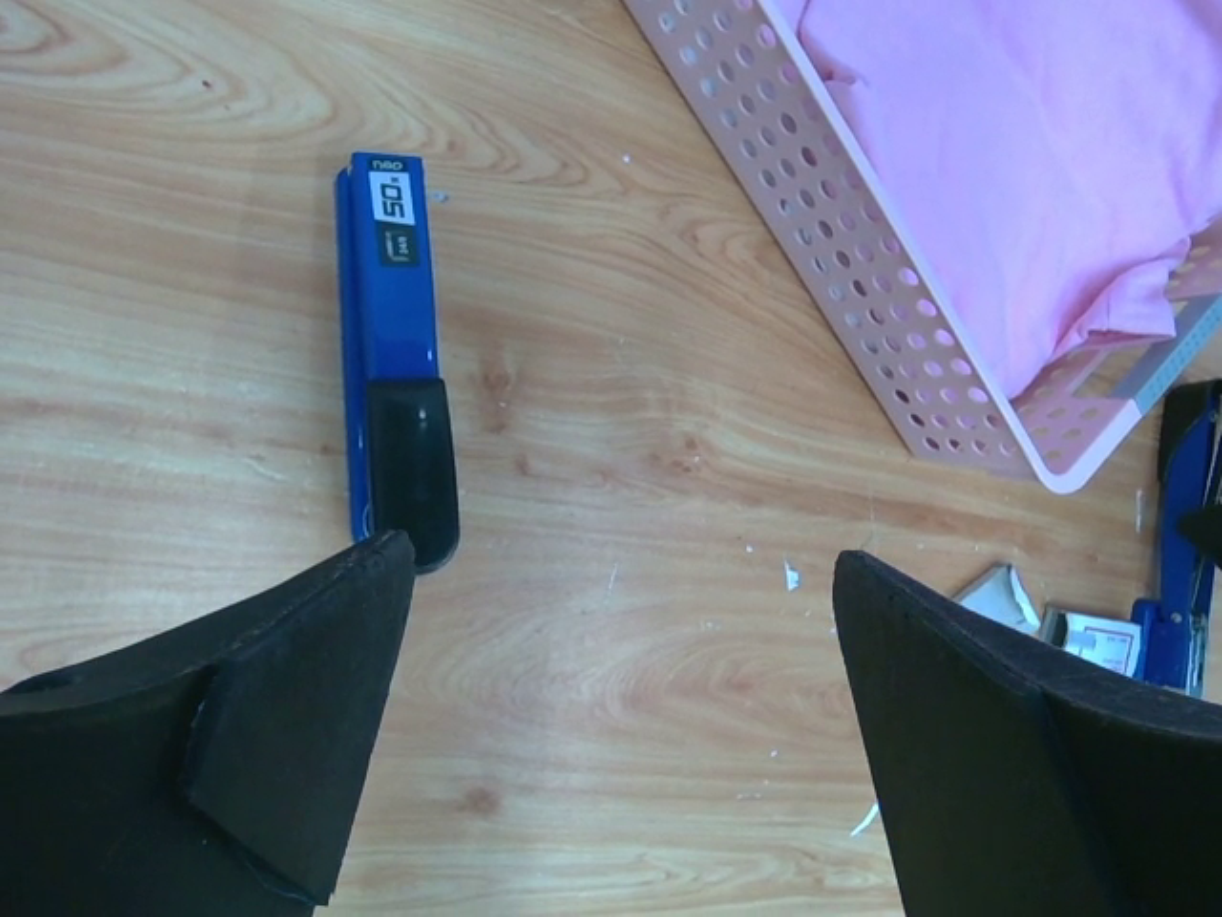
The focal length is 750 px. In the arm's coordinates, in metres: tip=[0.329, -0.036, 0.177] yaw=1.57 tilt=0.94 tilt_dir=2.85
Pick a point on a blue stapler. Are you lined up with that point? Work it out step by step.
Blue stapler: pixel (401, 440)
Spot straight below the gripper: (473, 511)
Offset right in the image ≈ -0.034 m
Offset up in the image ≈ 0.026 m
Image right, in the arm's axes = (cos(yaw), sin(yaw)) = (cos(1.57), sin(1.57)) = (0.001, 1.000)
Image up, in the arm's axes = (-sin(yaw), cos(yaw)) = (-1.000, 0.001)
Move = offset right * image right + offset up * image up = -0.034 * (0.001, 1.000) + 0.026 * (-1.000, 0.001) = (-0.026, -0.034) m
New position = tip + move = (0.329, -0.036) + (-0.026, -0.034) = (0.303, -0.070) m
Distance to move = sqrt((-0.026)^2 + (-0.034)^2) = 0.043 m
Lined up (within 0.02 m)? 0.043 >= 0.02, so no
